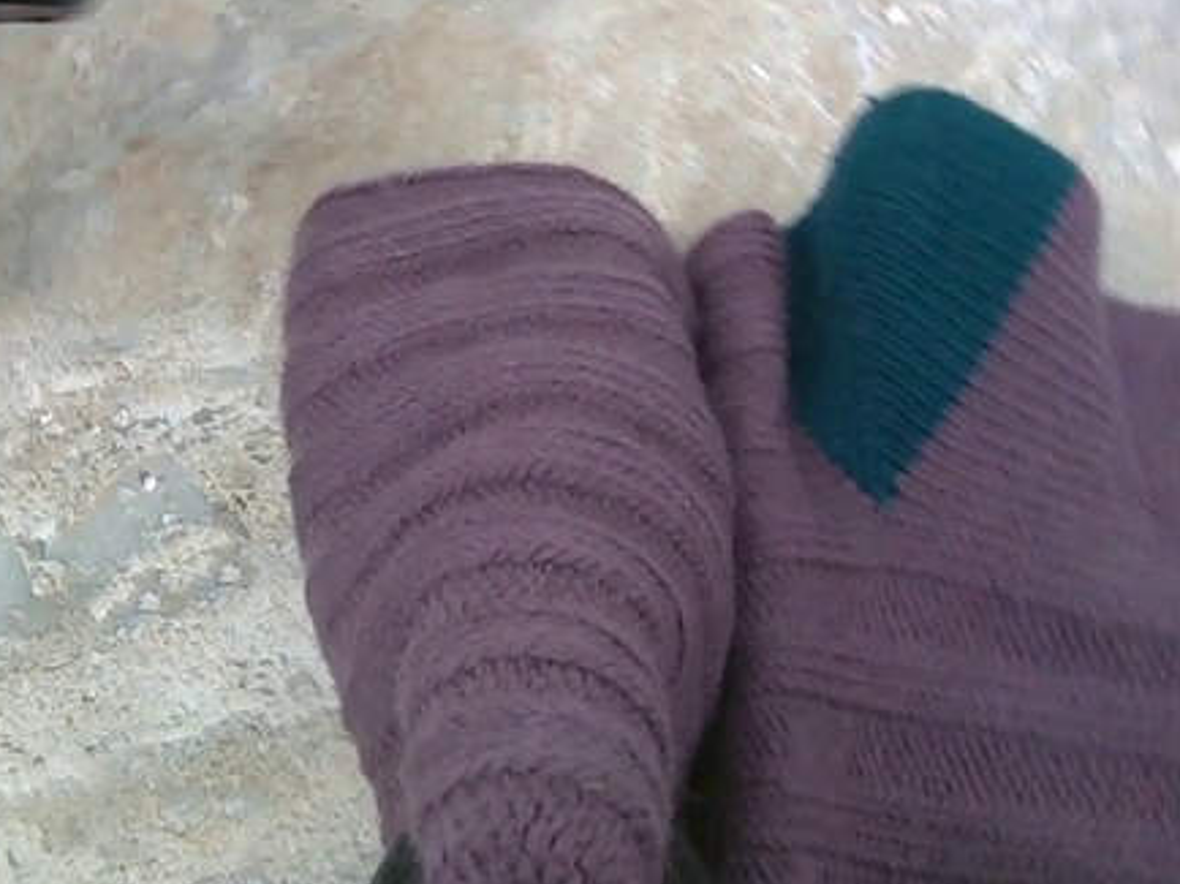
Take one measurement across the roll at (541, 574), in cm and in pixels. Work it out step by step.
Real size: about 4.3 cm
Edge pixels: (307, 599), (729, 555)
Size in pixels = sqrt((729 - 307)^2 + (599 - 555)^2) = 424 px
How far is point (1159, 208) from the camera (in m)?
0.136
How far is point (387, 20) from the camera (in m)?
0.183
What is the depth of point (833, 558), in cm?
10.7
